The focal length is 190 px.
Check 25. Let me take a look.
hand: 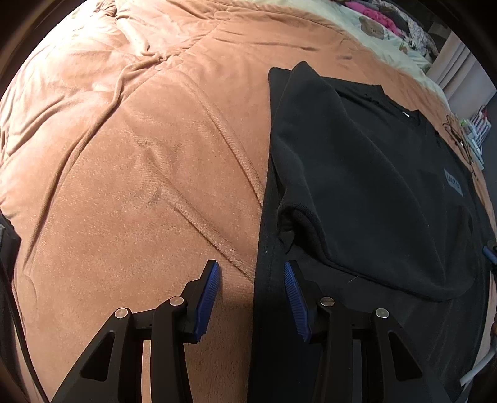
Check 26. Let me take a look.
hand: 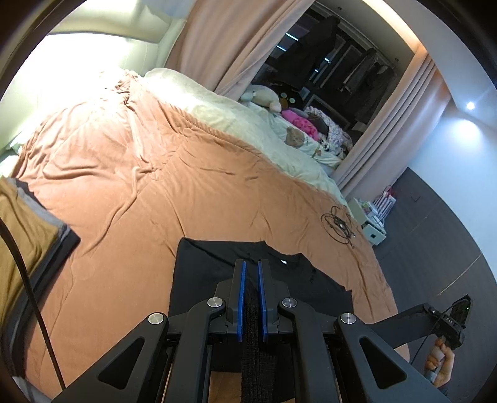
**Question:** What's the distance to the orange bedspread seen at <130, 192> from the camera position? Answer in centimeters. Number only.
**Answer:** 43.2

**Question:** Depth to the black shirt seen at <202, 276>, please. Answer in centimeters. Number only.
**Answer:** 38.0

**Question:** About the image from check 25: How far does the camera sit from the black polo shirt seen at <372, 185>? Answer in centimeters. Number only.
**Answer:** 14.6

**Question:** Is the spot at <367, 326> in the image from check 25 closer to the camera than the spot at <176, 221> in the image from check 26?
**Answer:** yes

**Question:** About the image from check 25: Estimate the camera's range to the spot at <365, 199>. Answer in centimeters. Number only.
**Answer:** 14.3

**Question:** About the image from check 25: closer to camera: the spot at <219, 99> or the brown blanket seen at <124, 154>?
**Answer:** brown blanket seen at <124, 154>

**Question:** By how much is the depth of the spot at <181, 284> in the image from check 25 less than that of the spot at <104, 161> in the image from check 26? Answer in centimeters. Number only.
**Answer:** 30.0

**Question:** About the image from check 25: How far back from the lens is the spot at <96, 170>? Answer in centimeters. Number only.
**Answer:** 13.1

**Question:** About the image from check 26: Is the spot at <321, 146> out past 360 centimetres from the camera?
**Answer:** no

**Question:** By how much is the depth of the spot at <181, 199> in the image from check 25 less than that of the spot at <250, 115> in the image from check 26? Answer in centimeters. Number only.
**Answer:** 98.3

